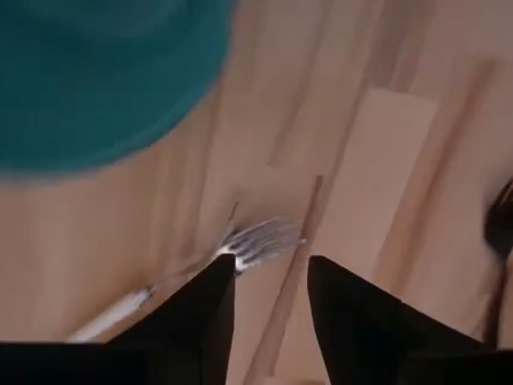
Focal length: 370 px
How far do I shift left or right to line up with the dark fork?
right 14.6 cm
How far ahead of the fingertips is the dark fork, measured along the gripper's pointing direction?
about 11.3 cm
